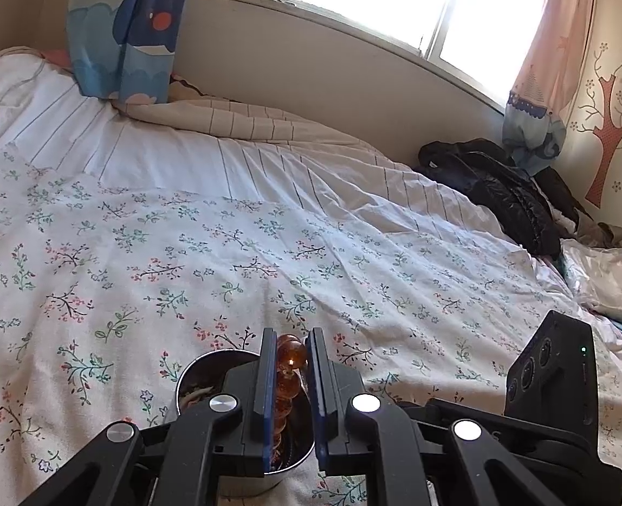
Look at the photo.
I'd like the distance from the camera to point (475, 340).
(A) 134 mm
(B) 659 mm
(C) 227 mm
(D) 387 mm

D

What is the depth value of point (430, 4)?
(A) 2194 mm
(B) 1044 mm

B

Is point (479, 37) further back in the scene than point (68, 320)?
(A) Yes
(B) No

A

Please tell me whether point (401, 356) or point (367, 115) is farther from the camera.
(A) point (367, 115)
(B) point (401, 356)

A

